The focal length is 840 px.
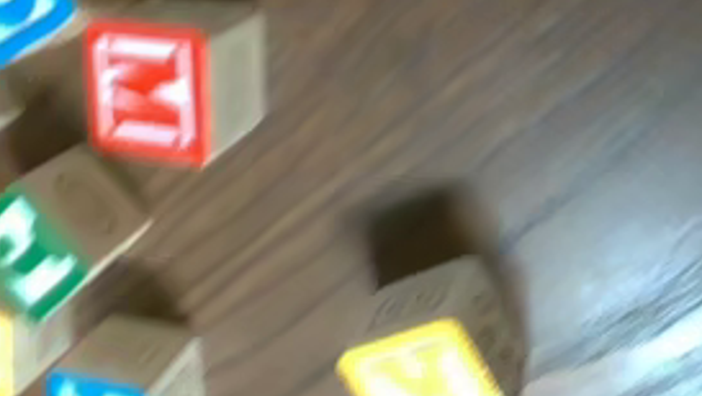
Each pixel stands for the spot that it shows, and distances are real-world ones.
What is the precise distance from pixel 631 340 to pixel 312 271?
0.08 m

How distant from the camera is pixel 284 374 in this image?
0.781 feet

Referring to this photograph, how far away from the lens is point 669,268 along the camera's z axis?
0.19 m

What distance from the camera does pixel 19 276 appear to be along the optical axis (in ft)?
0.70

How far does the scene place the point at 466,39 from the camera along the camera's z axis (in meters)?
0.18

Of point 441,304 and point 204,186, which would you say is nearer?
point 441,304

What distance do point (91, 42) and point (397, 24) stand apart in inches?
2.67

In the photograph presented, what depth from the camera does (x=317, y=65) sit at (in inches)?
7.75

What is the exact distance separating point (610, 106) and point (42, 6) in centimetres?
12.6

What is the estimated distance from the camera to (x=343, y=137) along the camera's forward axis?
202mm

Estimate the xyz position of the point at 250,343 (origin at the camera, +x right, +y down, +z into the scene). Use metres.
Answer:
(-0.028, 0.040, 0.237)

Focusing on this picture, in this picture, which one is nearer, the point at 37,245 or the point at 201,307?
the point at 37,245

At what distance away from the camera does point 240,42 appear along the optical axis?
0.19 metres

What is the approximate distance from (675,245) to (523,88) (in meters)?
0.05

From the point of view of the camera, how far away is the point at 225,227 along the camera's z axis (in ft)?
0.74

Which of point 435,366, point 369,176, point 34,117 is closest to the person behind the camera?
point 435,366

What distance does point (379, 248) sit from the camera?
0.694 ft

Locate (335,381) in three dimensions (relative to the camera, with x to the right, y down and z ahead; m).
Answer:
(-0.004, 0.050, 0.233)

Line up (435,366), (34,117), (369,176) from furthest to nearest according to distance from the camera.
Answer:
(34,117)
(369,176)
(435,366)

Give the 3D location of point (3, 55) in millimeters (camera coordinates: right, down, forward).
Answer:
(-80, -33, 188)

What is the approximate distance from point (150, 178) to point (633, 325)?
12.8 cm

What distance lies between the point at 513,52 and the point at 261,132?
0.07 m

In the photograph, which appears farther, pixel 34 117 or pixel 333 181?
pixel 34 117
